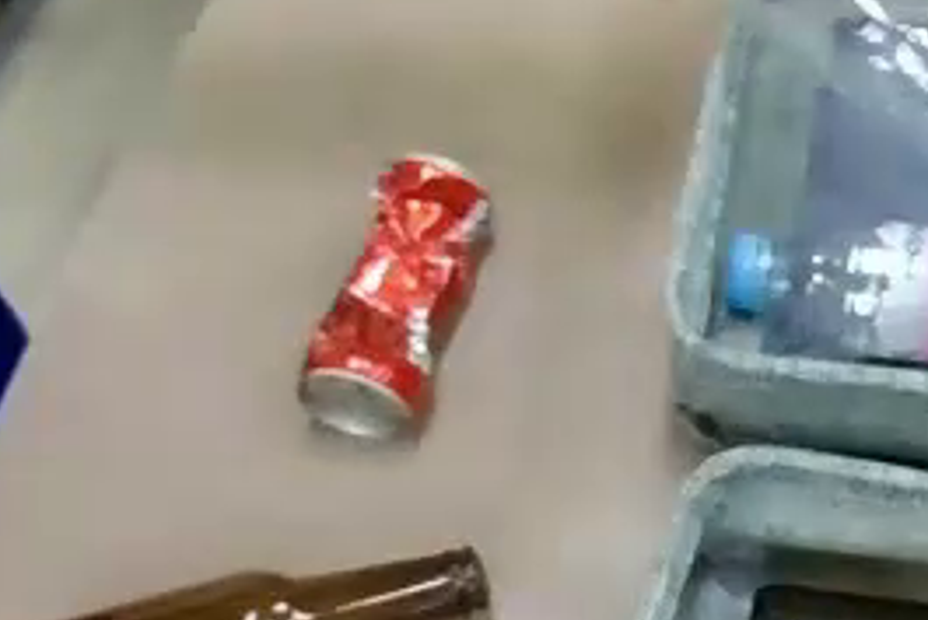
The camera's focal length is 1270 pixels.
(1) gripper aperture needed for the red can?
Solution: 0.051 m
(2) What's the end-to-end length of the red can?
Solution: 0.127 m
